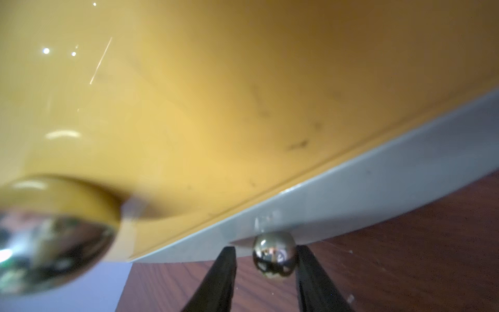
(1) How far are you from the round knob? Measure from the fingertips. [cm] Answer in JSON.
Solution: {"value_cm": 2.3}
